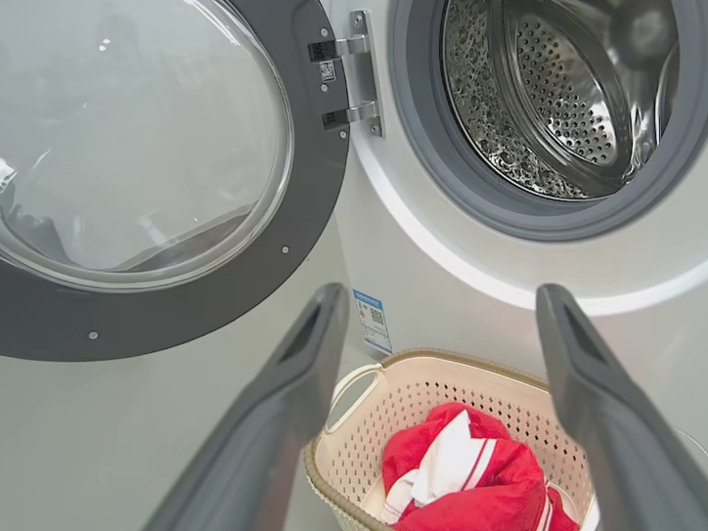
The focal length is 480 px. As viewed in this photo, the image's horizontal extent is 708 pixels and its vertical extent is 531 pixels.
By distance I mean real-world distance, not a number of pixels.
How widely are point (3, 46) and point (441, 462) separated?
0.511 meters

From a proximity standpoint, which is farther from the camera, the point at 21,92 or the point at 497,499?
the point at 497,499

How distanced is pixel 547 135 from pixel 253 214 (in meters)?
0.517

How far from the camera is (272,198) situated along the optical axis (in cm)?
50.6

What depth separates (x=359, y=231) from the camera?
0.652 meters

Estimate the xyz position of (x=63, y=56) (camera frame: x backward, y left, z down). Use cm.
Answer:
(-37.3, 21.1, -15.3)

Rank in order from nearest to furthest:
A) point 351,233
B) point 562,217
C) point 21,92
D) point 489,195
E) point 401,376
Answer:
point 21,92 < point 562,217 < point 489,195 < point 401,376 < point 351,233

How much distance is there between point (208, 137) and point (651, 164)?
0.378 metres

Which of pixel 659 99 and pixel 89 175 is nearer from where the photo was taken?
pixel 89 175

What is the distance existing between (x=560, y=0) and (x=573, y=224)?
436 millimetres

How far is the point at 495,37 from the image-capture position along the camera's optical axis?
2.351 ft

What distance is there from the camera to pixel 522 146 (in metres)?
0.756

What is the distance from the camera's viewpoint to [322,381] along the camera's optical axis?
0.086 metres

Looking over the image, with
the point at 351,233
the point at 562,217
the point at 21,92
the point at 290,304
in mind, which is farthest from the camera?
the point at 290,304

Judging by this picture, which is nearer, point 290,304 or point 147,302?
point 147,302

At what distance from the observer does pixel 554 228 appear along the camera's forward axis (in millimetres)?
446

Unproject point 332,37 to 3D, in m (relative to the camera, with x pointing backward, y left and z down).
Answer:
(-0.493, 0.021, -0.232)

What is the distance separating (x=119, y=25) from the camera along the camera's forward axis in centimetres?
38.0

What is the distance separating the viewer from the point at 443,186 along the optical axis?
20.78 inches

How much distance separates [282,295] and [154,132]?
0.604 meters

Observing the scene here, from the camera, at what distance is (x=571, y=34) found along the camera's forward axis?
678 mm

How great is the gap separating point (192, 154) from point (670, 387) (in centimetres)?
48.6

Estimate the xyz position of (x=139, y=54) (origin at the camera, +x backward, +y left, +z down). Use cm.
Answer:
(-39.4, 16.6, -16.5)
